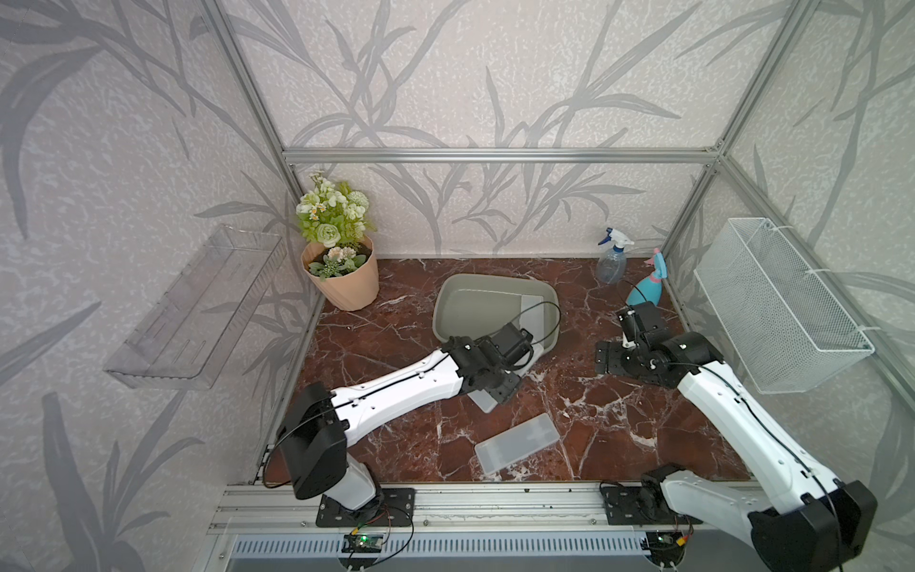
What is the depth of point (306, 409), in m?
0.437
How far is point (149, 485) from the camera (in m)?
0.607
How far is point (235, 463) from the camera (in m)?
0.809
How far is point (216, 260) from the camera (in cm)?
74.9
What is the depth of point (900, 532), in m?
0.571
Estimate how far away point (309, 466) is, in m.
0.416
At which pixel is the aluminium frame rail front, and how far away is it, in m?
(440, 510), 0.758 m
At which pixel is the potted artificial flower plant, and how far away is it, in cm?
(342, 261), 95.8 cm
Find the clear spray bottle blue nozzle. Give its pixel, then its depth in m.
(611, 266), 1.167 m
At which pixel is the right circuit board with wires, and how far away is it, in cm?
(667, 548), 72.5 cm
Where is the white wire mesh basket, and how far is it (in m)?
(796, 340), 0.613 m
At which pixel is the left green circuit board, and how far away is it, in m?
(351, 543), 0.713 m
